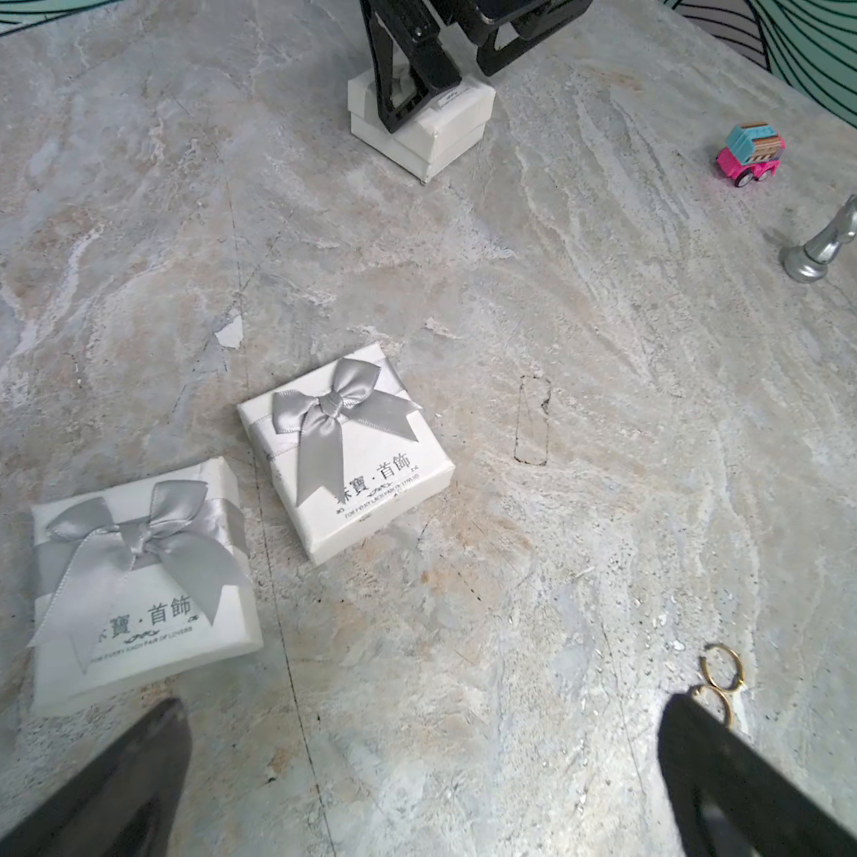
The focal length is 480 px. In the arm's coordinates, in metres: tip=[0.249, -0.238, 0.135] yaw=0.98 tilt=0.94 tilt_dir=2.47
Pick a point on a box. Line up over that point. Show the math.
Box: at (398, 471)
Where the gripper would land: (394, 701)
Gap right in the image: about -0.003 m
Gap up in the image: about 0.085 m
Image right, in the arm's axes = (cos(yaw), sin(yaw)) = (cos(0.98), sin(0.98)) = (0.557, 0.830)
Image up, in the arm's axes = (-sin(yaw), cos(yaw)) = (-0.830, 0.557)
Move = gap right * image right + gap up * image up = -0.003 * (0.557, 0.830) + 0.085 * (-0.830, 0.557) = (-0.072, 0.045) m
New position = tip + move = (0.249, -0.238) + (-0.072, 0.045) = (0.177, -0.193) m
Distance to move = sqrt((-0.072)^2 + 0.045^2) = 0.085 m
Already lined up (within 0.02 m)? 0.085 >= 0.02, so no
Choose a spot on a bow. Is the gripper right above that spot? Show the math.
Bow: at (307, 415)
Where the gripper would land: (394, 701)
Gap right in the image: about -0.044 m
Gap up in the image: about 0.109 m
Image right, in the arm's axes = (cos(yaw), sin(yaw)) = (cos(0.98), sin(0.98)) = (0.557, 0.830)
Image up, in the arm's axes = (-sin(yaw), cos(yaw)) = (-0.830, 0.557)
Move = gap right * image right + gap up * image up = -0.044 * (0.557, 0.830) + 0.109 * (-0.830, 0.557) = (-0.115, 0.024) m
New position = tip + move = (0.249, -0.238) + (-0.115, 0.024) = (0.134, -0.214) m
Distance to move = sqrt((-0.115)^2 + 0.024^2) = 0.117 m
Lined up (within 0.02 m)? 0.117 >= 0.02, so no
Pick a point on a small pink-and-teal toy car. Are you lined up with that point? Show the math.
Small pink-and-teal toy car: at (750, 156)
Where the gripper would land: (394, 701)
Gap right in the image: about 0.264 m
Gap up in the image: about 0.348 m
Image right, in the arm's axes = (cos(yaw), sin(yaw)) = (cos(0.98), sin(0.98)) = (0.557, 0.830)
Image up, in the arm's axes = (-sin(yaw), cos(yaw)) = (-0.830, 0.557)
Move = gap right * image right + gap up * image up = 0.264 * (0.557, 0.830) + 0.348 * (-0.830, 0.557) = (-0.142, 0.413) m
New position = tip + move = (0.249, -0.238) + (-0.142, 0.413) = (0.107, 0.175) m
Distance to move = sqrt((-0.142)^2 + 0.413^2) = 0.437 m
Lined up (within 0.02 m)? 0.437 >= 0.02, so no
